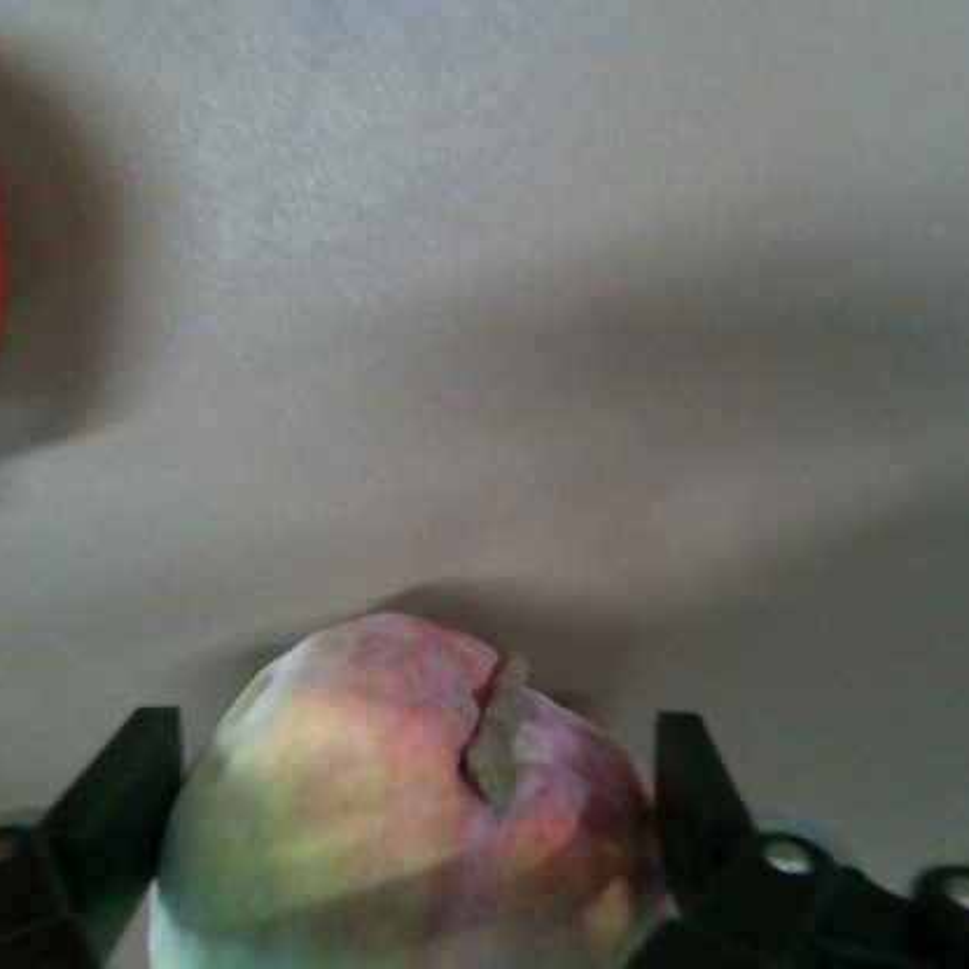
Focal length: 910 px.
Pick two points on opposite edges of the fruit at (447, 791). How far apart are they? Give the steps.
True size ≈ 7.0 cm
Endpoints: (183, 791), (643, 791)
Apparent size = 643 − 183 = 460 px
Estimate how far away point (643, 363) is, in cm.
16.0
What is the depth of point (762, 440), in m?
0.16
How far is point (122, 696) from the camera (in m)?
0.18
